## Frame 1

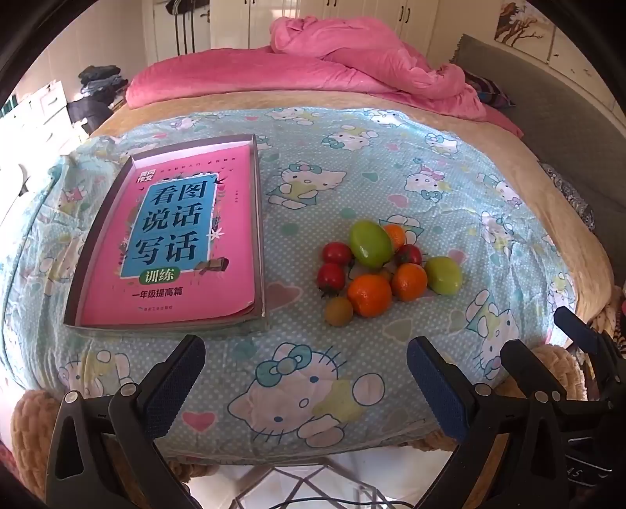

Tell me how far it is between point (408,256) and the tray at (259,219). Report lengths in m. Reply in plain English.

My estimate is 0.166 meters.

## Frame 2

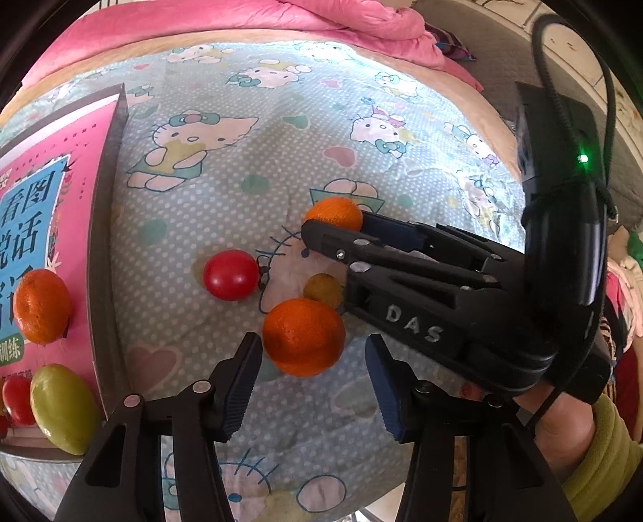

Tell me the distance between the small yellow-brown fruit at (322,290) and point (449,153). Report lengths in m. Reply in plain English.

My estimate is 0.302 meters.

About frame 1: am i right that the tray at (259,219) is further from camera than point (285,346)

Yes.

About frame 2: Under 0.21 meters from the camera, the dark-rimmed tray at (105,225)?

Yes.

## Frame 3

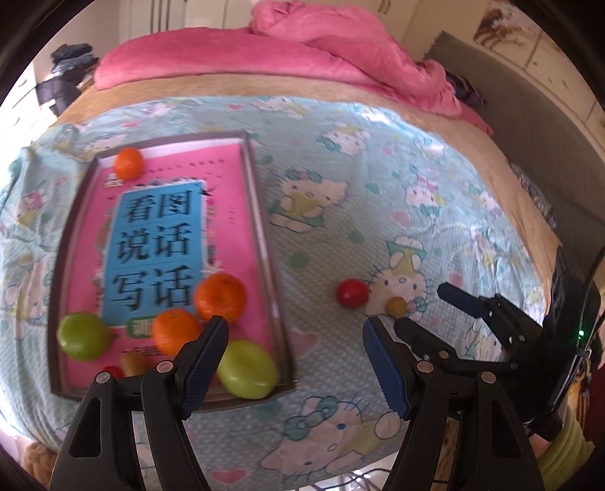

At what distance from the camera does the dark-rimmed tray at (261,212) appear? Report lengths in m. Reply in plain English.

Close to 0.221 meters.

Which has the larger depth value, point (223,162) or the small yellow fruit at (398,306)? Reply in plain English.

My answer is point (223,162).

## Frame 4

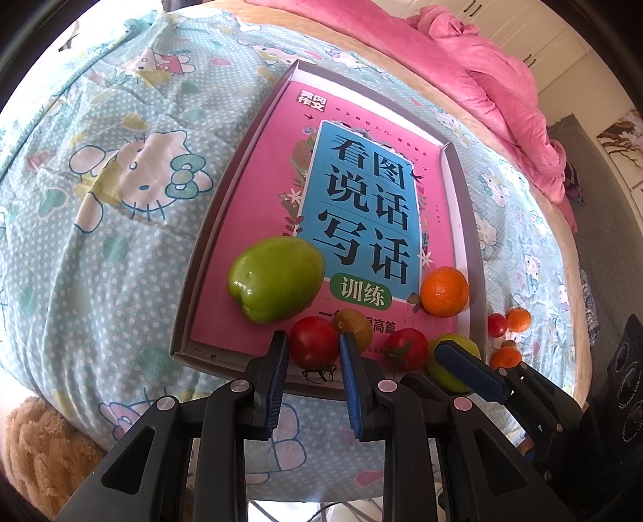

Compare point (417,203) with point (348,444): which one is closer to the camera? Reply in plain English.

Point (348,444) is closer.

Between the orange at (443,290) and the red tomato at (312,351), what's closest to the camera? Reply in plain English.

It's the red tomato.

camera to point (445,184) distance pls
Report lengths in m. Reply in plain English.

Roughly 0.258 meters.

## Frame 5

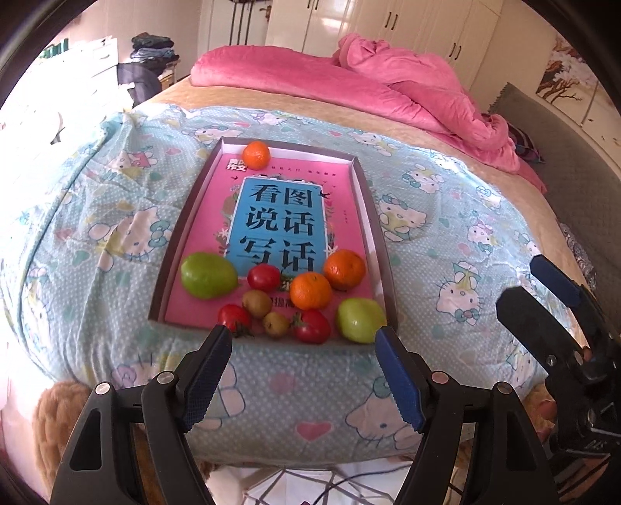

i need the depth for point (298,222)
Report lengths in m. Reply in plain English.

Around 0.289 meters.

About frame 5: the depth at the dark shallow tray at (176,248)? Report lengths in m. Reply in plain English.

About 0.222 meters from the camera.

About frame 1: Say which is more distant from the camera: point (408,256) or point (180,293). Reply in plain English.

My answer is point (408,256).

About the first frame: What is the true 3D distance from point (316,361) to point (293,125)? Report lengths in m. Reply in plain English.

I'd say 0.444 meters.

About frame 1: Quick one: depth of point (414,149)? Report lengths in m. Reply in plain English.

Maybe 0.430 meters.

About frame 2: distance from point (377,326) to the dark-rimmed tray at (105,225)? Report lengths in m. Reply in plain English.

0.169 meters

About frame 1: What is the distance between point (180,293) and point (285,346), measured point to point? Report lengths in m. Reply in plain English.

Just about 0.115 meters.

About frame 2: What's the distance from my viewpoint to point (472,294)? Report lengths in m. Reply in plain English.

About 0.075 meters.

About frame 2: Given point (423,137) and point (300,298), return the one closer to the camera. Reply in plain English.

Closer: point (300,298)

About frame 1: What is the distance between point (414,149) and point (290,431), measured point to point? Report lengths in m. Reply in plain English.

That's roughly 0.526 meters.

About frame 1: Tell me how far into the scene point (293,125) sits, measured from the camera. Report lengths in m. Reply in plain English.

About 0.435 meters from the camera.

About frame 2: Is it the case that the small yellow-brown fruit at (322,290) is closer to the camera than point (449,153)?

Yes.

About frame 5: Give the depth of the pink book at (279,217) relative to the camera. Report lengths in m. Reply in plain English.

Somewhere near 0.287 meters.

